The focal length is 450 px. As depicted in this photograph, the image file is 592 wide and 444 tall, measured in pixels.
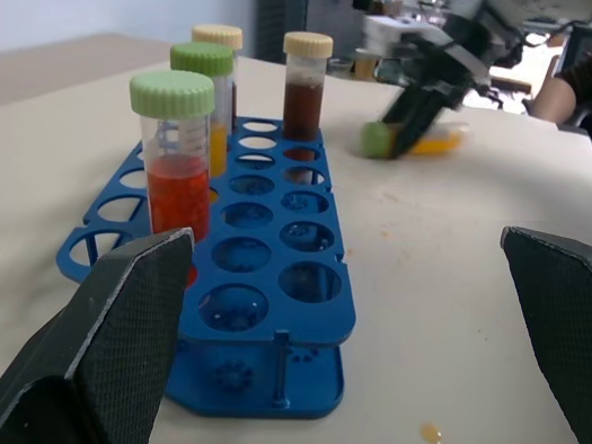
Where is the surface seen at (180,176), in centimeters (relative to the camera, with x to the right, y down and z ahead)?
(-5.0, -2.0, 19.5)

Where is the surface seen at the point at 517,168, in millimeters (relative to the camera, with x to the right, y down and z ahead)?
(226, -55, 445)

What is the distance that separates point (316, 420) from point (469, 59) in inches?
12.82

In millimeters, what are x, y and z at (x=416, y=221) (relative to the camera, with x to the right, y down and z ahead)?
(92, -1, 336)

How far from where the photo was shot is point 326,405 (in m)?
0.191

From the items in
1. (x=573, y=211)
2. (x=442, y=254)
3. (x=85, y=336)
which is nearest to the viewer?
(x=85, y=336)

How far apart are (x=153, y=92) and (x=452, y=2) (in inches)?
12.75

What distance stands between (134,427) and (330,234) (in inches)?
6.59

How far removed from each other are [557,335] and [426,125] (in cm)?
35.6

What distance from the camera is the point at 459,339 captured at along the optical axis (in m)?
0.234

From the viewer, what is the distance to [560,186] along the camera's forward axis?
420mm

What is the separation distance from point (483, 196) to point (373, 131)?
115 mm

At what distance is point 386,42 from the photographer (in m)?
0.371

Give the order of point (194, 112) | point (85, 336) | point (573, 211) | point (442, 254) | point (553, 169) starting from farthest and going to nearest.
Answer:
1. point (553, 169)
2. point (573, 211)
3. point (442, 254)
4. point (194, 112)
5. point (85, 336)

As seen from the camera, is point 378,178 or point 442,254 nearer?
point 442,254

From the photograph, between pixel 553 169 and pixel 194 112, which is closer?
pixel 194 112

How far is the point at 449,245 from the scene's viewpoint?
1.026 ft

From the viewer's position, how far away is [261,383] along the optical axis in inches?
7.75

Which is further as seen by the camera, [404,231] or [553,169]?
[553,169]

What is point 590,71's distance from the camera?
99.9 cm

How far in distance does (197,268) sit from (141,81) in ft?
0.270

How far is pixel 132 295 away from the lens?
73 mm

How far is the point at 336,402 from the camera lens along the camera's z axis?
0.191m
